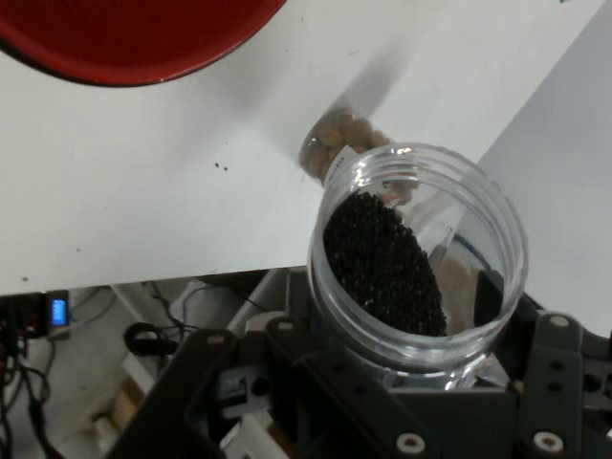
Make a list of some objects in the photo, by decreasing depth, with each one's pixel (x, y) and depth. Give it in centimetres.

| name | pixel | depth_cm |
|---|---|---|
| black device with display | [33, 315] | 71.3 |
| jar of brown nuts | [338, 129] | 43.0 |
| red bowl | [109, 42] | 20.1 |

